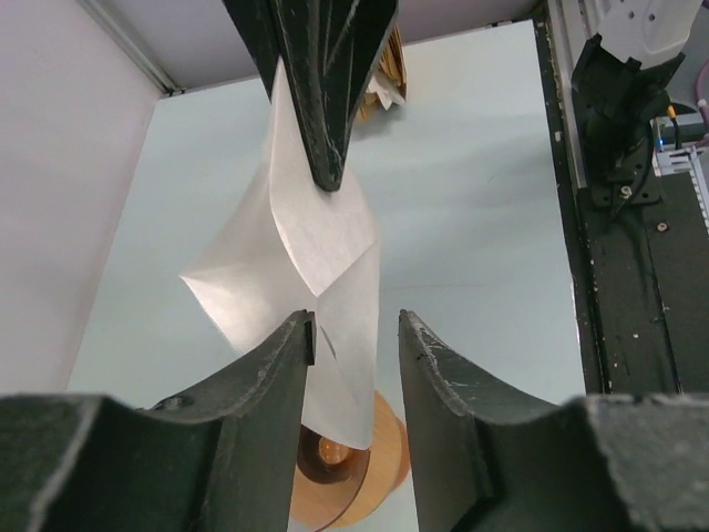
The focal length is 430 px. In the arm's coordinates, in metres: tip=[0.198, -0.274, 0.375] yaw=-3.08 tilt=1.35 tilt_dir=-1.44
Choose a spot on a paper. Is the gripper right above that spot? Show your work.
Paper: at (296, 248)
Spot straight below the gripper: (368, 335)
Error right in the image ≈ -0.010 m
Error up in the image ≈ 0.018 m
Image right, in the arm's axes = (cos(yaw), sin(yaw)) = (cos(-3.08), sin(-3.08)) = (-0.998, -0.062)
Image up, in the arm's axes = (-sin(yaw), cos(yaw)) = (0.062, -0.998)
Move = error right × image right + error up × image up = -0.010 × (-0.998, -0.062) + 0.018 × (0.062, -0.998) = (0.011, -0.017) m
Target = tip + move = (0.198, -0.274) + (0.011, -0.017) = (0.209, -0.291) m
Length of the move = √(0.011² + (-0.017)²) = 0.02025 m
Lined up (within 0.02 m)? 0.02025 ≥ 0.02, so no
